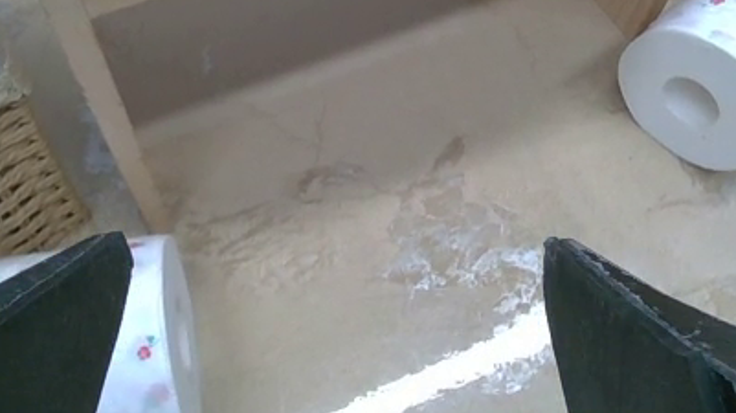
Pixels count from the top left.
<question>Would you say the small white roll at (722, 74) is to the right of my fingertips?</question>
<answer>yes</answer>
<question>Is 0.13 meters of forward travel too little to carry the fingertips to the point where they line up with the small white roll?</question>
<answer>yes</answer>
